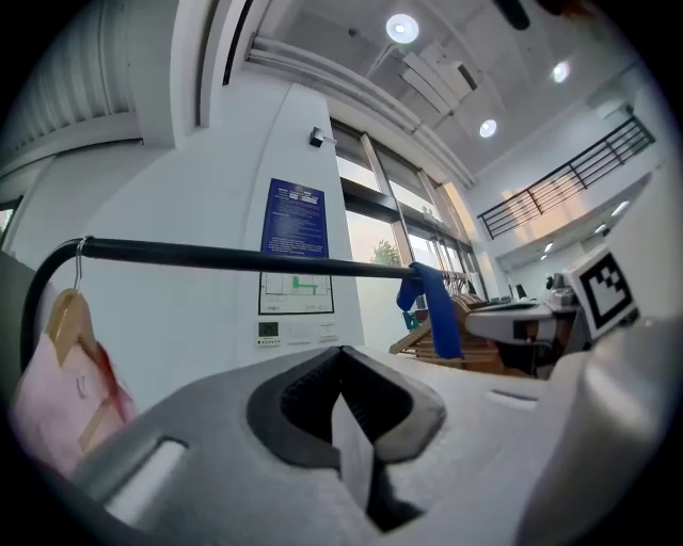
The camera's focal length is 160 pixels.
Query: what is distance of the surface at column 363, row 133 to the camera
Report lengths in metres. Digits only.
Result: 2.45
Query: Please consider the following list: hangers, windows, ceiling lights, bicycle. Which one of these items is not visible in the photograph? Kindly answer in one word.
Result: Bicycle
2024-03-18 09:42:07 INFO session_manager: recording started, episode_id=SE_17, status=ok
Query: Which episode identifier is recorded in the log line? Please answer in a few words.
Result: SE_17
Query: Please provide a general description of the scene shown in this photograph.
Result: The photograph shows a bright indoor space with white walls, tall windows and a railed upper level, seen through a wide-angle lens. A clothing rack stands in front of the camera, with garments and hangers on it. Parts of a gripper occupy the foreground.
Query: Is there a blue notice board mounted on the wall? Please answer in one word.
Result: Yes
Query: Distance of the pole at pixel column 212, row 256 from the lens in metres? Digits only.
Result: 0.15
